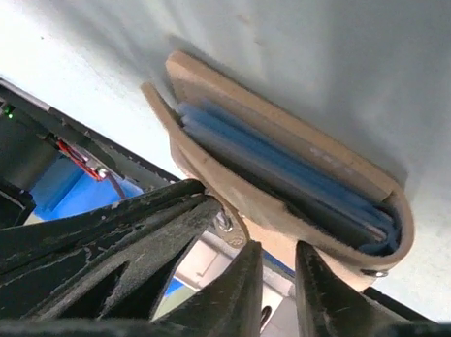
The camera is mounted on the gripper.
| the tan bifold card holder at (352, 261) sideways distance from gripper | Right by 1.8 centimetres |
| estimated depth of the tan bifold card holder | 9.9 centimetres |
